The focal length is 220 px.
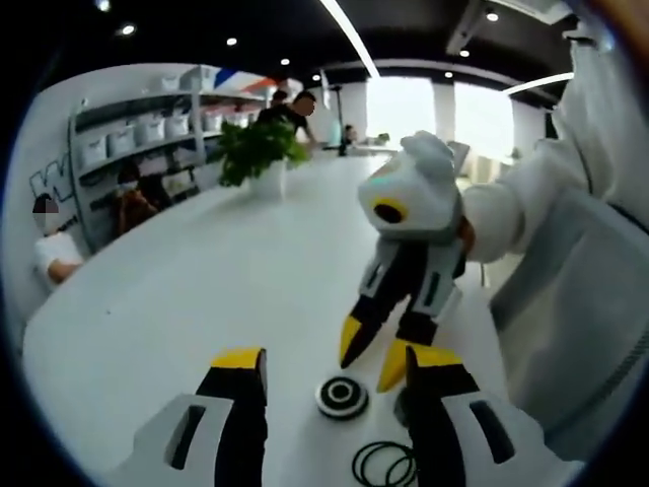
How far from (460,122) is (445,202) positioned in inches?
203.60

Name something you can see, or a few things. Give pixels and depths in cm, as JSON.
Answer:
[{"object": "potted plant", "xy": [259, 151], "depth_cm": 60.7}, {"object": "wheel", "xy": [342, 395], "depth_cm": 13.8}]

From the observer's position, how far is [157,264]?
371mm

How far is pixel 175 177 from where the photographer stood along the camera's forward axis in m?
1.789

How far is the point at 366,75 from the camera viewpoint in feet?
12.215

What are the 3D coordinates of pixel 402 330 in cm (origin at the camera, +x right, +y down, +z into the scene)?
(5.3, 6.0, 14.7)

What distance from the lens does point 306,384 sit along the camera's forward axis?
0.166 meters

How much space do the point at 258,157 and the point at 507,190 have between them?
653 mm

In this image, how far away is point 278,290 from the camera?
0.941 feet

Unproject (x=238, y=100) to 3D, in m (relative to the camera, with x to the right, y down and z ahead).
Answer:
(-1.292, -2.063, 2.281)

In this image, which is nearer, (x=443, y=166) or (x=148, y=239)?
(x=443, y=166)

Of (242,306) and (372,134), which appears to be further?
(372,134)

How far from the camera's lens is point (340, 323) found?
0.231 meters

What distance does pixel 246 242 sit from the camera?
426 mm

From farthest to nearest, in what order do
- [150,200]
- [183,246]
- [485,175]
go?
[485,175] > [150,200] > [183,246]

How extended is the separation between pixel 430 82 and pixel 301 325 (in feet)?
17.518

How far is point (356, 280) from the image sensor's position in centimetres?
29.6

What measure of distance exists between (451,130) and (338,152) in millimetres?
3556
